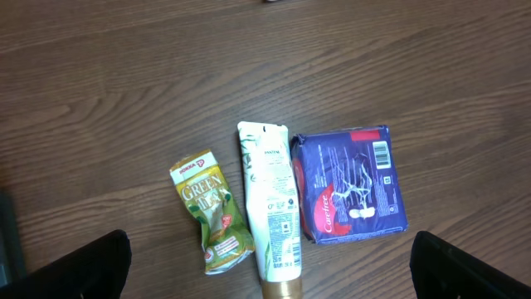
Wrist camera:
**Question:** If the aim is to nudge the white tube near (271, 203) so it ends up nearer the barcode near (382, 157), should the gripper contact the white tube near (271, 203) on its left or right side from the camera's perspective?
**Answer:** left

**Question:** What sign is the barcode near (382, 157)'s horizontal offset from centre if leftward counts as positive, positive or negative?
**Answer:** negative

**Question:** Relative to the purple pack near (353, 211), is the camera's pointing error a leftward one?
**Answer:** yes

